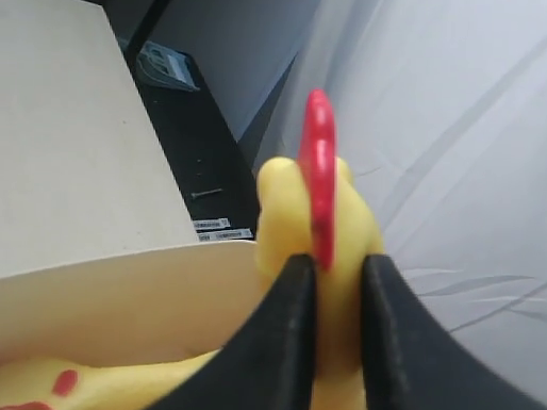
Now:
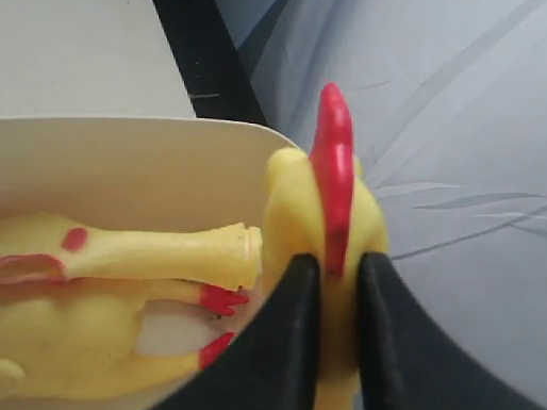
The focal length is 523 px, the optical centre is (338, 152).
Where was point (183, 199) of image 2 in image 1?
[175, 321]
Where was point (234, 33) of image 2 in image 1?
[234, 125]
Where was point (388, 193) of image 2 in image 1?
hidden
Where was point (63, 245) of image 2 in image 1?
[54, 390]
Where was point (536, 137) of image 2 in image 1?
[520, 219]
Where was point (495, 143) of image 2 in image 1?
[482, 226]
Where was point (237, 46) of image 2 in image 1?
[238, 138]
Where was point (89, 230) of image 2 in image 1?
[80, 371]
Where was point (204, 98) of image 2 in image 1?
[207, 194]
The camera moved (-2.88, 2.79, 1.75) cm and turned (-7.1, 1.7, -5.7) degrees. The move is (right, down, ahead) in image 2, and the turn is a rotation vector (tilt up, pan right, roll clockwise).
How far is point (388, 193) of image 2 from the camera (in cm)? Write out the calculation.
In image 1: hidden, so can't triangulate
Depth ≈ 56.6 cm
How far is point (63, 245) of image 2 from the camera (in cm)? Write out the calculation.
In image 1: (54, 390)
Lens distortion: small
With the camera's turn undone = (54, 390) rotated by (7.1, -1.7, 5.7) degrees = (28, 290)
Shift in y = 290 - 245 = 45 px
Pixels from centre = 290 - 152 = 138 px
Depth = (focal length · move down - pixels from centre · move ahead) / shift = (523 · 2.79 - 138 · 1.75) / 45 = (1459.17 - 241.5) / 45 = 1217.67 / 45 = 27.1 cm
